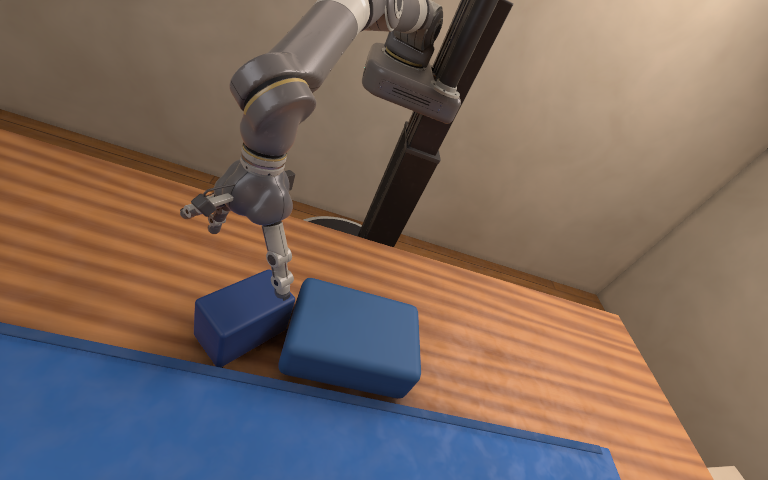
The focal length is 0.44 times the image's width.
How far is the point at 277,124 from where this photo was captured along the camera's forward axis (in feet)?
1.444

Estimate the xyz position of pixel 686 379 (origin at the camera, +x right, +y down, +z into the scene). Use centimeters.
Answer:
(166.8, 76.9, 196.7)

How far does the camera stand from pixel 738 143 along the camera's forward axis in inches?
75.09

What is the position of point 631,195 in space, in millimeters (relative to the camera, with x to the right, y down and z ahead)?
(1482, -266, 2136)

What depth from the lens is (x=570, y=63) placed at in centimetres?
168.1

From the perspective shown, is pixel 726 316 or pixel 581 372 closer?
pixel 581 372

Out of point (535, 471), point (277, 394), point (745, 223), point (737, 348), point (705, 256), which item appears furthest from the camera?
point (705, 256)

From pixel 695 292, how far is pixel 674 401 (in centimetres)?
62.6

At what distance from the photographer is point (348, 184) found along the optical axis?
214.7cm

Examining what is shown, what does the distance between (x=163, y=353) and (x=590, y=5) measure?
197.3 cm

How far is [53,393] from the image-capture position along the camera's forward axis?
52.2 cm

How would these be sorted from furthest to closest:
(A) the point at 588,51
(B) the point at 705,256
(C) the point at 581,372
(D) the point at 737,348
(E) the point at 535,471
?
1. (B) the point at 705,256
2. (D) the point at 737,348
3. (A) the point at 588,51
4. (C) the point at 581,372
5. (E) the point at 535,471

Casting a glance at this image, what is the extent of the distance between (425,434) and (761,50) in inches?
88.78

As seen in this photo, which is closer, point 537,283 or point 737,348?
point 737,348

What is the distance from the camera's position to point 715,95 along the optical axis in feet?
5.752

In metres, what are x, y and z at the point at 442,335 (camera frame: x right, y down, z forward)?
(0.144, 0.236, 0.880)

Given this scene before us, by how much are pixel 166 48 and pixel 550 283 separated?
8.900 ft

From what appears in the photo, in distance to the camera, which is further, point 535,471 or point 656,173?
point 656,173

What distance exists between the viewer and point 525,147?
77.14 inches

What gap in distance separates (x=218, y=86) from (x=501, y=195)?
5.471 feet

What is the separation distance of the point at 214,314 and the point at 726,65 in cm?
236.0

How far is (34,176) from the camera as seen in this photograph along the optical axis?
790mm

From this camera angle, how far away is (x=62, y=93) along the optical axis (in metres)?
1.846
